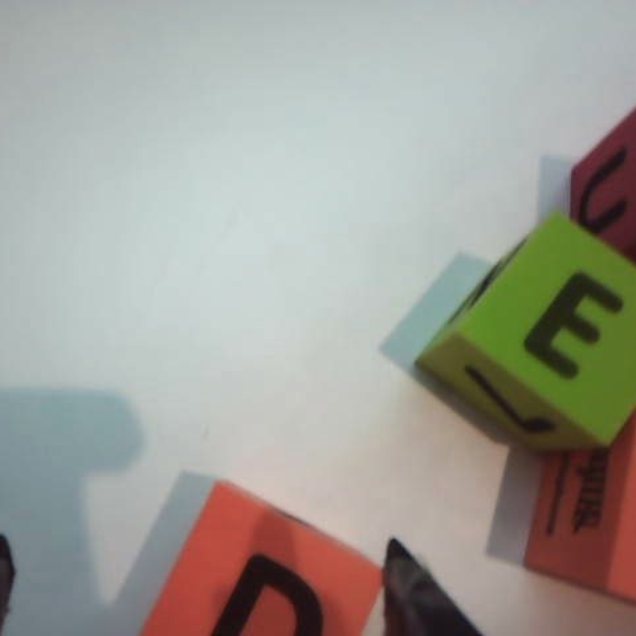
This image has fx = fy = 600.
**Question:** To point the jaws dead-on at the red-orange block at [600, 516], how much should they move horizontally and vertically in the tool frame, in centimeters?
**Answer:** Right: 10.4 cm / down: 4.9 cm

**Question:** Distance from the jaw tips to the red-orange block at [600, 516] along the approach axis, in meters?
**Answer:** 0.056 m

